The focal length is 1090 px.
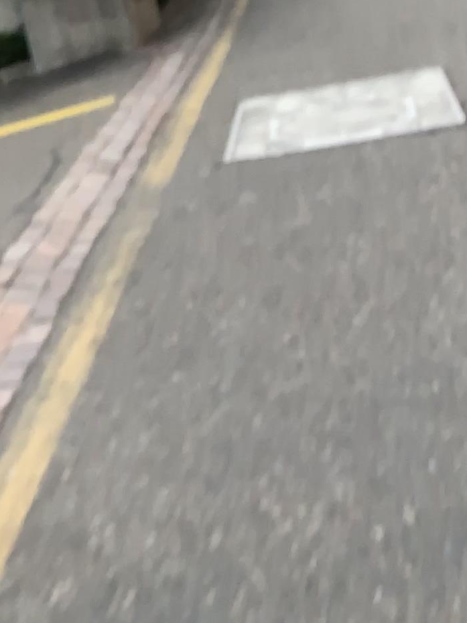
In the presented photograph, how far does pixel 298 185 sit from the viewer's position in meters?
4.32

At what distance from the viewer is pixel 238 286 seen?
3.57 meters

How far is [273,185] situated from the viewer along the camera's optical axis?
4.37 metres

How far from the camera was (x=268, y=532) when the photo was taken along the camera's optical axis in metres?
2.34

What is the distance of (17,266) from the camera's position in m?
4.11

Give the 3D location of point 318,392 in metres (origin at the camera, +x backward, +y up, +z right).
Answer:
(-2.84, -0.21, 0.22)

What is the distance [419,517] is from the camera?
2.27 metres

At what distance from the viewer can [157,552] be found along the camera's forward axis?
2.36 meters

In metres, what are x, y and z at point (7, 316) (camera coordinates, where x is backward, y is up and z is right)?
(-3.69, -0.01, -0.76)

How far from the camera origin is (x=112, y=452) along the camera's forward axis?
2.78 meters

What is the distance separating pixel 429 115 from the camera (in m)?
4.76
